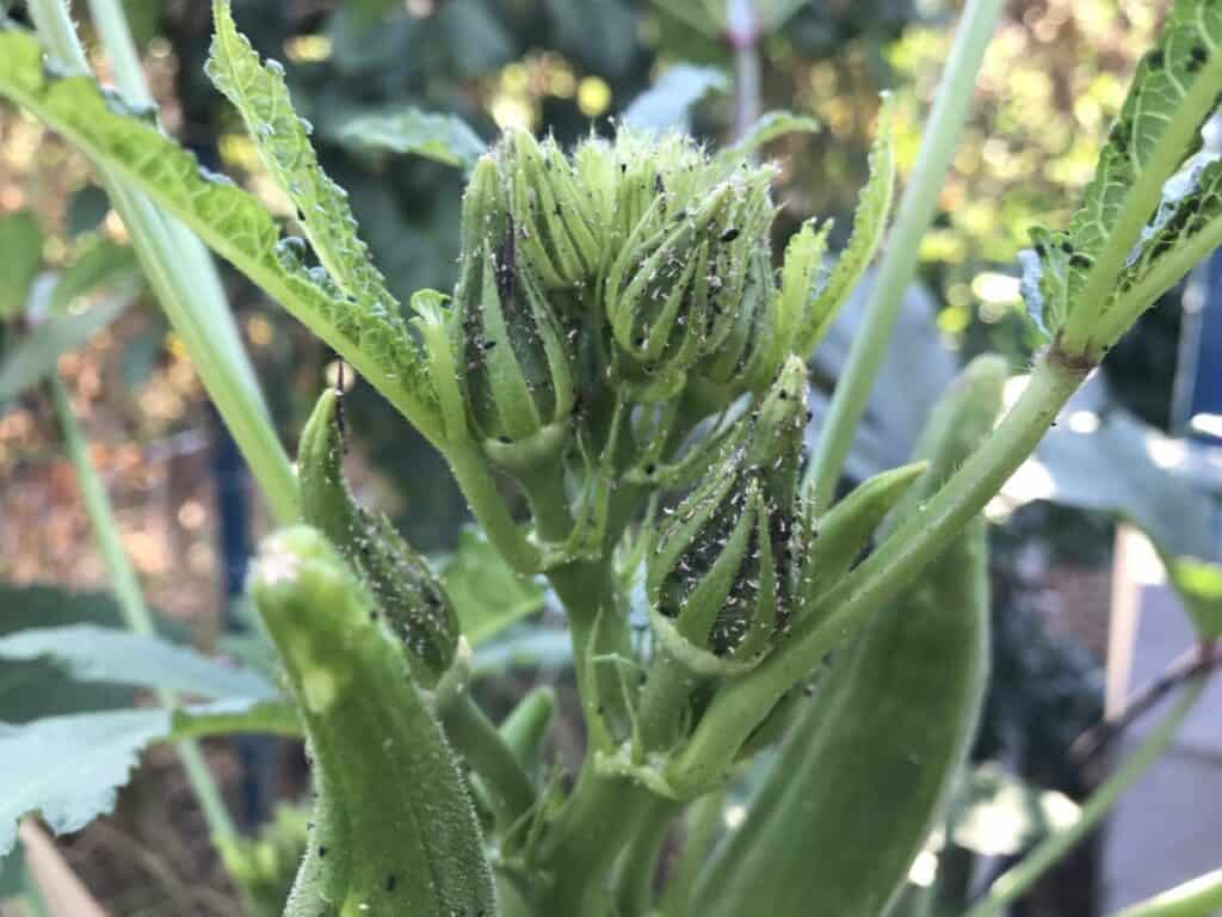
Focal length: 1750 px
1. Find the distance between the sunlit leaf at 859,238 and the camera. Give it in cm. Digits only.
19.6
